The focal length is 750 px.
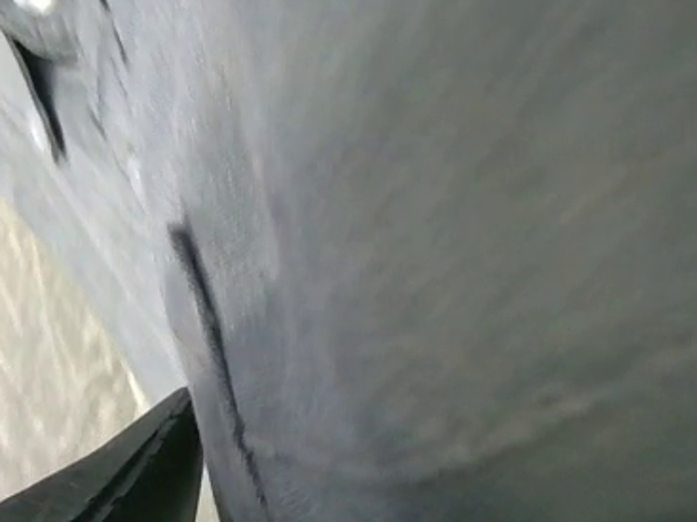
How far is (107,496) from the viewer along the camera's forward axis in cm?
8.6

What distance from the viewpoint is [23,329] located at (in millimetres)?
451

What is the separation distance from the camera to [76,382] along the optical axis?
404 mm

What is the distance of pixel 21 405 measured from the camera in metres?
0.509

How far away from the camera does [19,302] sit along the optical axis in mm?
442

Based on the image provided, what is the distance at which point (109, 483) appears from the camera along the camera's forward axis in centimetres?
9.0

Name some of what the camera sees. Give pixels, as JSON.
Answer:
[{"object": "grey shirt", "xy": [549, 240]}]

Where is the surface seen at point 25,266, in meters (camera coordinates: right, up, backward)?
(-0.182, -0.003, -0.412)

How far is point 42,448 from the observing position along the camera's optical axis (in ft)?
1.652

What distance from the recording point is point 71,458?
17.98 inches
